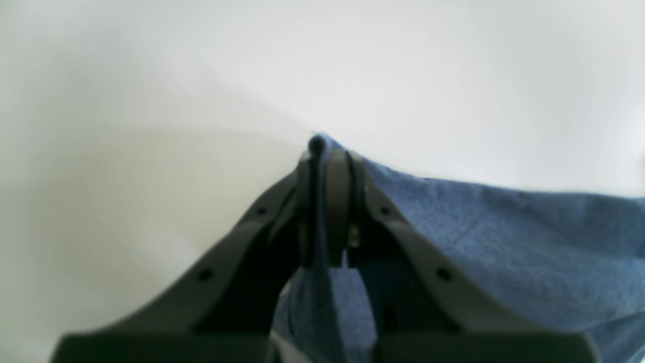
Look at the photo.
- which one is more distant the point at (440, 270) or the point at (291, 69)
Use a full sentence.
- Of the point at (440, 270) and the point at (291, 69), the more remote from the camera is the point at (291, 69).
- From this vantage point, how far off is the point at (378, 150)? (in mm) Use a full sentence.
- Looking through the camera, the point at (378, 150) is about 156 mm away.
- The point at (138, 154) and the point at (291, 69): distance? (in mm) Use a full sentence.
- The 3D distance between the point at (138, 154) and the point at (291, 69) comes to 83 mm.
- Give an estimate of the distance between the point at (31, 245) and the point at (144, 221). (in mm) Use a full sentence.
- Measured in 3D, the distance from the point at (31, 245) to the point at (144, 221) is 45 mm.
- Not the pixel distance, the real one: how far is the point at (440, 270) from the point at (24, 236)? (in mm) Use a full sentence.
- Going straight from the point at (440, 270) to the point at (24, 236) covers 165 mm.
